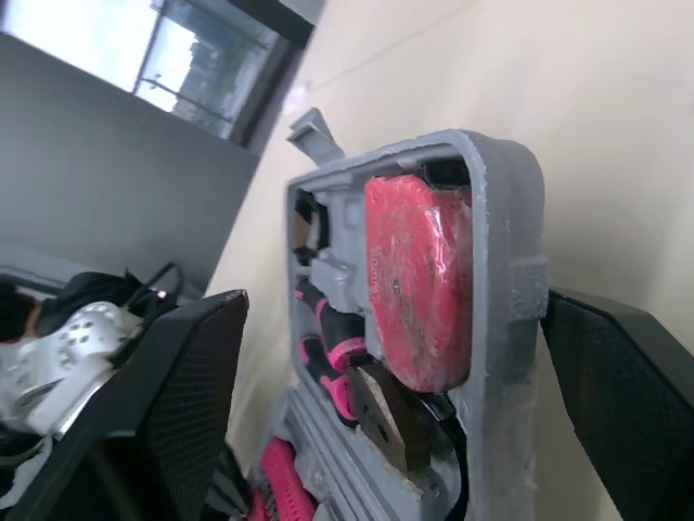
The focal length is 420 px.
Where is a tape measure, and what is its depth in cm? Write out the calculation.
Pixel: (419, 281)
Edge pixels: (418, 177), (418, 391)
Apparent size = 391 - 177 = 214 px
Real size ~ 5.1 cm
Depth = focal length * real size / apparent size = 420 * 5.1 / 214 = 10.0 cm
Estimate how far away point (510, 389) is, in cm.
8.7
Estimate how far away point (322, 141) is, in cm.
17.3
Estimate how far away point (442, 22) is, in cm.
31.0
